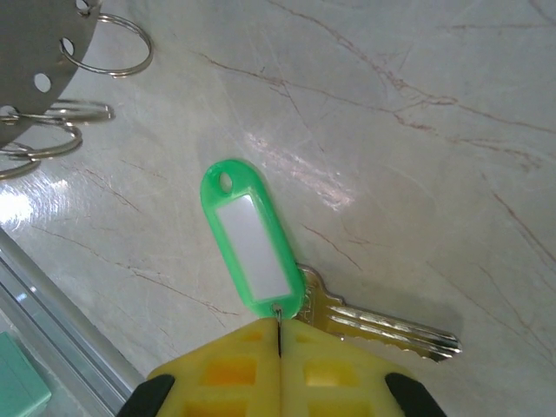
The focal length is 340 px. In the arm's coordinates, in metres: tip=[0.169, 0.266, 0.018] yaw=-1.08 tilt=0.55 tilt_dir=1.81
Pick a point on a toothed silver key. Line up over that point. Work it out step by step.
Toothed silver key: pixel (382, 332)
Spot straight below the gripper: (296, 317)
Gap right in the image ≈ 0.026 m
Gap up in the image ≈ 0.006 m (as if seen from straight overhead; perspective puts the point's pixel below the landing spot)
Image right, in the arm's axes = (cos(yaw), sin(yaw)) = (cos(-1.08), sin(-1.08)) = (0.471, -0.882)
Image up, in the arm's axes = (-sin(yaw), cos(yaw)) = (0.882, 0.471)
Move = gap right × image right + gap up × image up = 0.026 × (0.471, -0.882) + 0.006 × (0.882, 0.471) = (0.018, -0.020) m
New position = tip + move = (0.169, 0.266) + (0.018, -0.020) = (0.187, 0.246) m
Length of the move = √(0.018² + (-0.020)²) = 0.027 m
Lined up before moving (within 0.02 m)? 0.027 ≥ 0.02, so no
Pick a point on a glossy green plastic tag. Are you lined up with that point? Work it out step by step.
Glossy green plastic tag: pixel (252, 243)
Spot straight below the gripper: (296, 317)
Gap right in the image ≈ -0.011 m
Gap up in the image ≈ 0.023 m
Image right, in the arm's axes = (cos(yaw), sin(yaw)) = (cos(-1.08), sin(-1.08)) = (0.471, -0.882)
Image up, in the arm's axes = (-sin(yaw), cos(yaw)) = (0.882, 0.471)
Move = gap right × image right + gap up × image up = -0.011 × (0.471, -0.882) + 0.023 × (0.882, 0.471) = (0.015, 0.021) m
New position = tip + move = (0.169, 0.266) + (0.015, 0.021) = (0.184, 0.287) m
Length of the move = √(0.015² + 0.021²) = 0.026 m
Lined up (within 0.02 m)? 0.026 ≥ 0.02, so no
